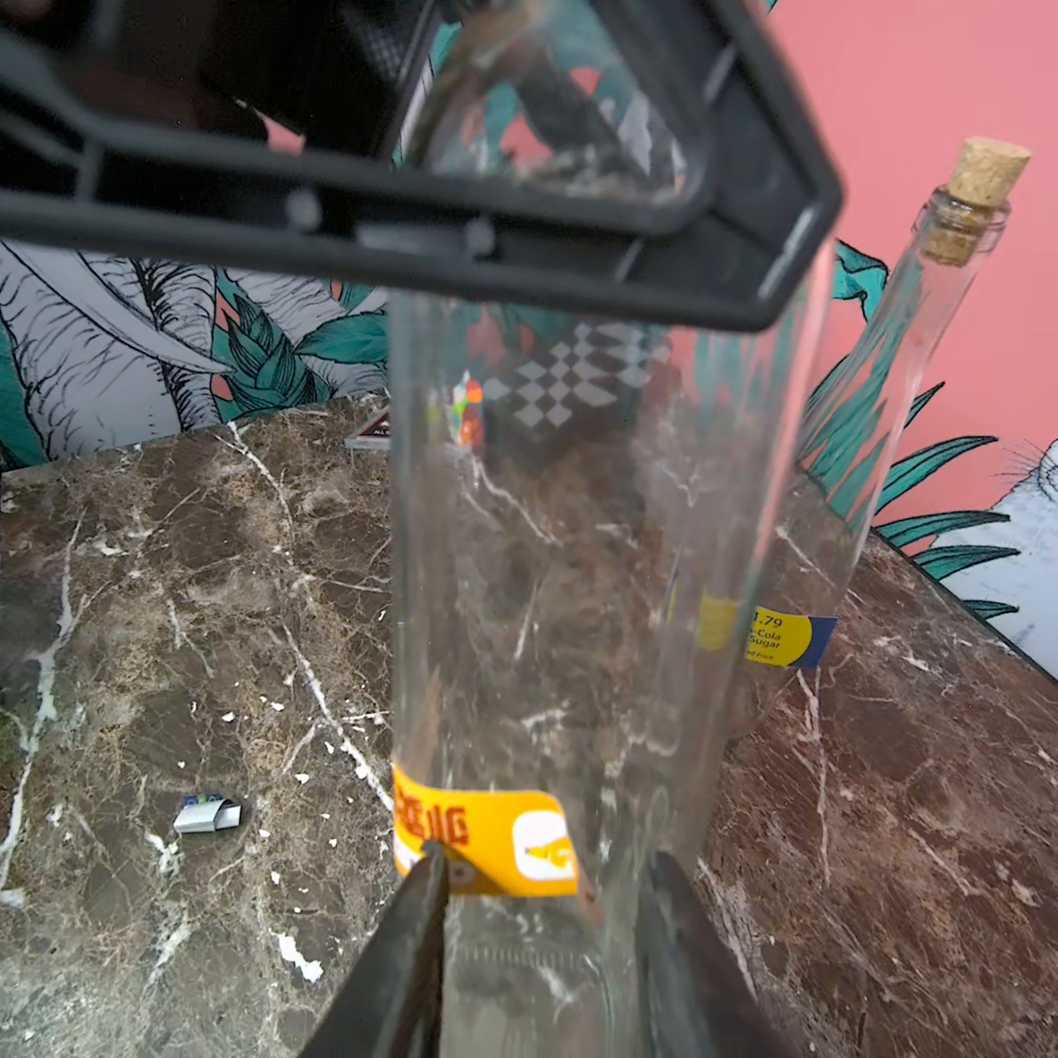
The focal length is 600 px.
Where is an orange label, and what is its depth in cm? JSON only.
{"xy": [500, 832], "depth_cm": 9.0}
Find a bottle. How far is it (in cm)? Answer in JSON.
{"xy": [858, 404], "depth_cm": 27.2}
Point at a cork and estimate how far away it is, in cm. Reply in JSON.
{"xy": [988, 166], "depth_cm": 20.7}
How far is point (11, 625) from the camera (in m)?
0.43
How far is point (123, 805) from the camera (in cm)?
36.0
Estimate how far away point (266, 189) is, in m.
0.05
